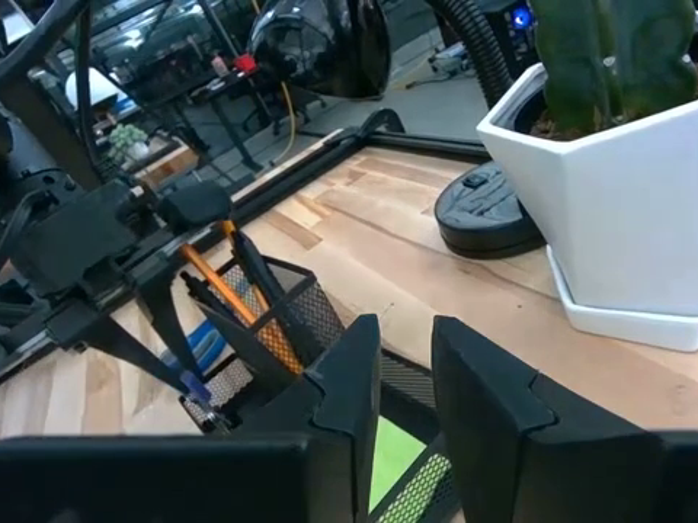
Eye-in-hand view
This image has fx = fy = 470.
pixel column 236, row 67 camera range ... 434.5 centimetres.
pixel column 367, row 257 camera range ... 47.8 centimetres.
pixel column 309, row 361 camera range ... 30.2 centimetres.
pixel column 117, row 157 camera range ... 183.4 centimetres.
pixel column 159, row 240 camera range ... 30.2 centimetres.
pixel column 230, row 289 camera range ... 32.7 centimetres.
